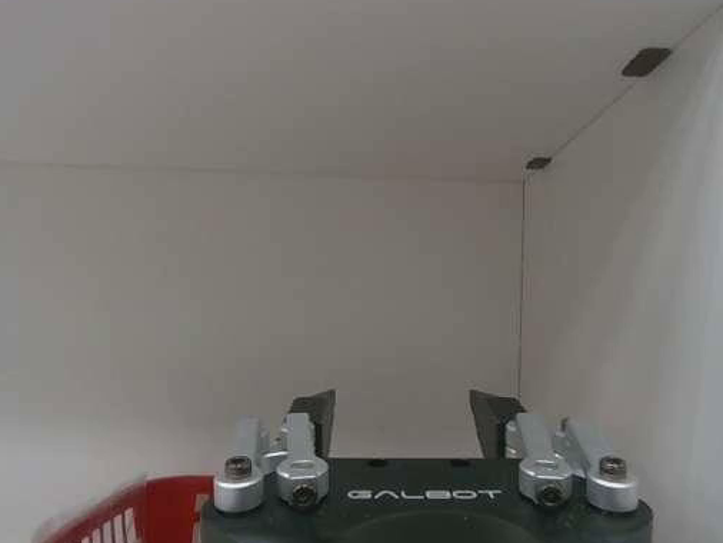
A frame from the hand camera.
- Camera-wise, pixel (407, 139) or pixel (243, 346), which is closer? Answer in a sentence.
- Pretty sure it's pixel (407, 139).
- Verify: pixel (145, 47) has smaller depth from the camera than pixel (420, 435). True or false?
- true
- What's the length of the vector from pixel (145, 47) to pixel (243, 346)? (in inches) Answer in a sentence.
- I'd say 8.6in.
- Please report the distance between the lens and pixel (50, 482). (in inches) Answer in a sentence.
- It's about 15.0in away.
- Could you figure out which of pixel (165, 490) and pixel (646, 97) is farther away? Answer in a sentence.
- Pixel (165, 490) sits farther back.
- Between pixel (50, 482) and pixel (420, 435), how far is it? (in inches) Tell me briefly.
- Estimated: 10.0in.
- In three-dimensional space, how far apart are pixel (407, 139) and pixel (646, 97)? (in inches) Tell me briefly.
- Approximately 5.0in.
